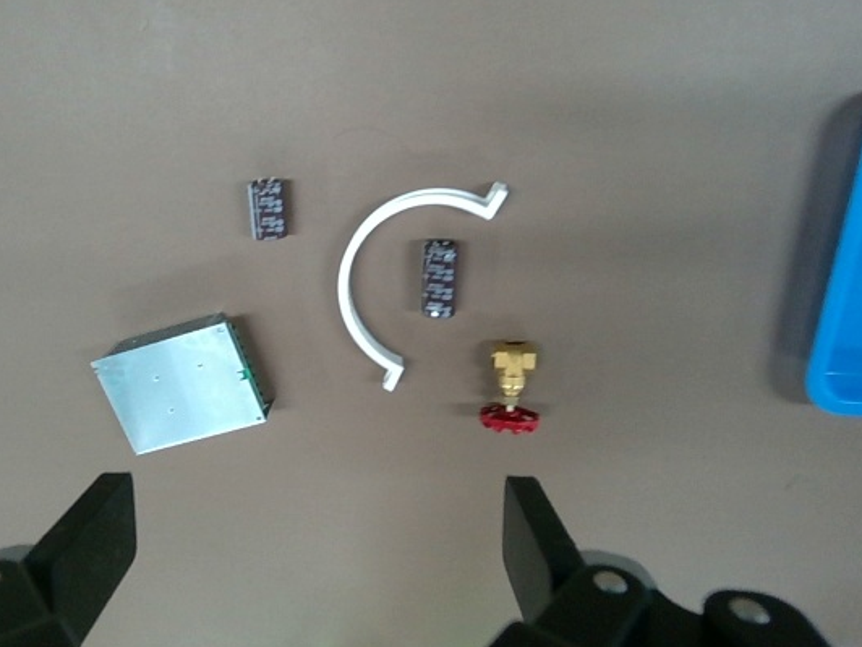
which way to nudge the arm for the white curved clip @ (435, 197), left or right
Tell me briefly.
Right for the white curved clip @ (435, 197).
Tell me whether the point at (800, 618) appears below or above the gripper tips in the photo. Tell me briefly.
In the photo, the point at (800, 618) is below the gripper tips.
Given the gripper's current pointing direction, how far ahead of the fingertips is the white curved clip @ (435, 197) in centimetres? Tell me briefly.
34.1 cm.
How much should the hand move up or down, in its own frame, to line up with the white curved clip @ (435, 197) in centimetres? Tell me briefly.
Should be 9.2 cm up.
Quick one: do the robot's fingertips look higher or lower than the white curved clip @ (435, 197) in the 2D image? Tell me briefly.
In the 2D image, the robot's fingertips appear lower than the white curved clip @ (435, 197).
